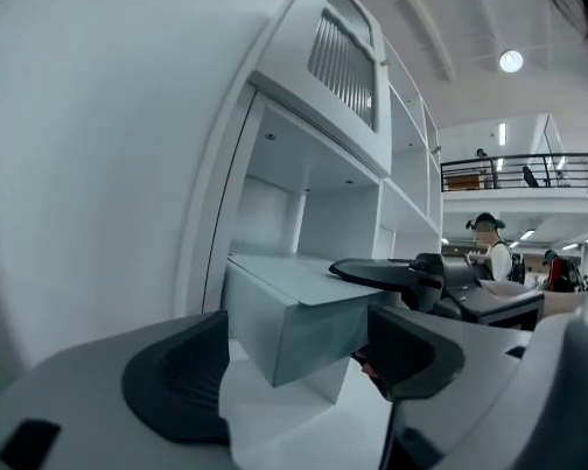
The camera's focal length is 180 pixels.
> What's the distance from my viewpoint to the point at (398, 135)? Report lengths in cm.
Along the camera's viewing axis, the point at (398, 135) is 57.1 centimetres out.
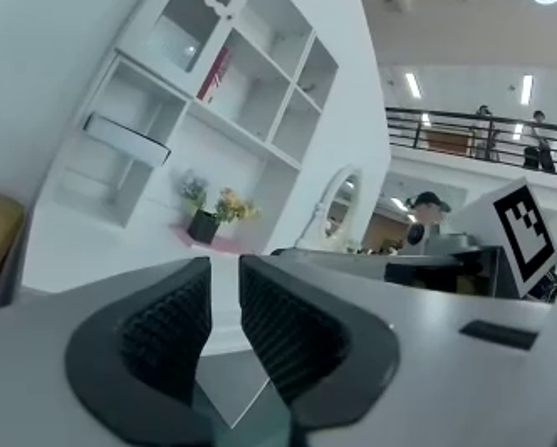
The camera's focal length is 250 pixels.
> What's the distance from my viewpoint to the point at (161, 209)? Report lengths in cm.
Along the camera's viewing axis, the point at (161, 209) is 104.4 centimetres out.
